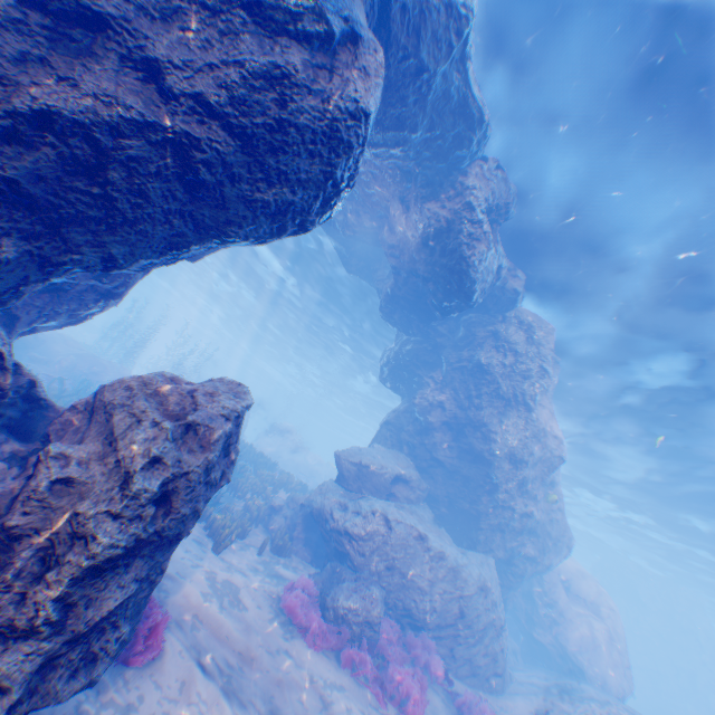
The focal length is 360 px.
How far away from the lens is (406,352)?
1583 centimetres

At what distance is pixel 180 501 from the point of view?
14.0 ft

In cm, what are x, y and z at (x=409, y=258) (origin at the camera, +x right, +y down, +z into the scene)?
(166, -315, 1140)

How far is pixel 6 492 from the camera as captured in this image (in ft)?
12.6

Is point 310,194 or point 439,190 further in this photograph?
point 439,190

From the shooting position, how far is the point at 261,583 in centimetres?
962

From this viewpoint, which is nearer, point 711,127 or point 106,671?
point 106,671

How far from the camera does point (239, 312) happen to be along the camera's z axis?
130 feet

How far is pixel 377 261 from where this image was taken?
52.9ft

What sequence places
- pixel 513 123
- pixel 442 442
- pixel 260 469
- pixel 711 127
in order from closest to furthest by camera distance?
pixel 711 127 < pixel 513 123 < pixel 442 442 < pixel 260 469

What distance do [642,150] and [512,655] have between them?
21.2 meters

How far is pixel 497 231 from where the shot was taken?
12.1 meters

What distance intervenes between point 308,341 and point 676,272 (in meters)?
28.3

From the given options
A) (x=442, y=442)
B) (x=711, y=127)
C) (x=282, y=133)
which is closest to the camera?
(x=282, y=133)

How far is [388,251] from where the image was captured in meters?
12.3

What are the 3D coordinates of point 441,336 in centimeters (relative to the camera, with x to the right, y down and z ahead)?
(349, -85, 1478)

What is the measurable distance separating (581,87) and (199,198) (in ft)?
27.9

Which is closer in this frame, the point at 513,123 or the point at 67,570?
the point at 67,570

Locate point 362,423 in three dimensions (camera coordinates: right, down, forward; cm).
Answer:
(81, 1075, 5781)

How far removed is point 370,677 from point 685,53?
47.4ft

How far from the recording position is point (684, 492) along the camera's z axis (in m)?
20.4

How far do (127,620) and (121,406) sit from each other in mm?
2419

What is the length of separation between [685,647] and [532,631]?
30.7 metres
